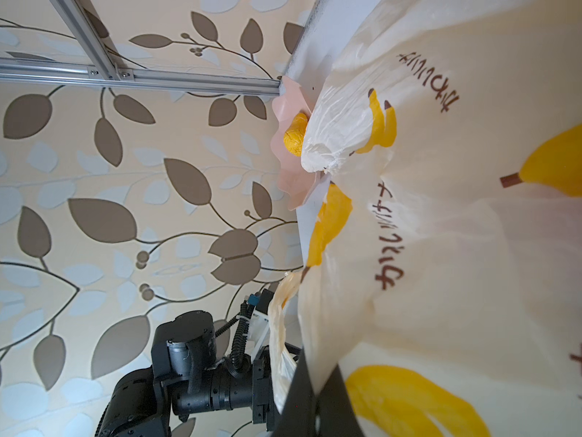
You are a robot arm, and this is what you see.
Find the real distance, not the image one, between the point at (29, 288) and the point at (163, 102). 53.6 cm
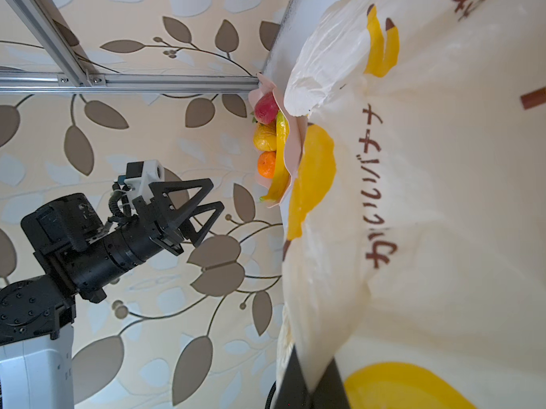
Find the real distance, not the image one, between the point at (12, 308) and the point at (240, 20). 59.7 cm
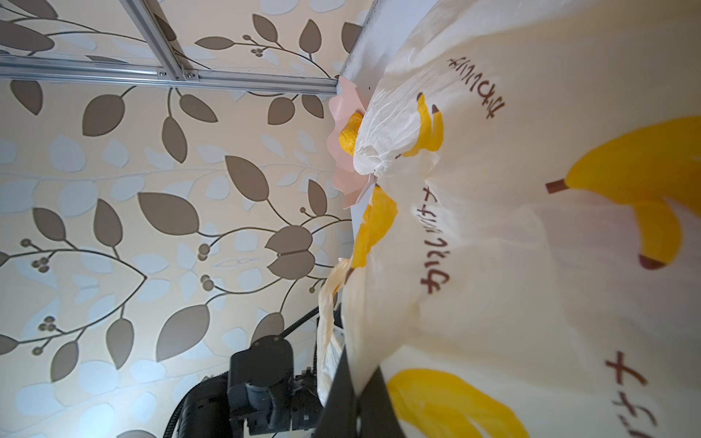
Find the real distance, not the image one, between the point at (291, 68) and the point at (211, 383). 73.6 cm
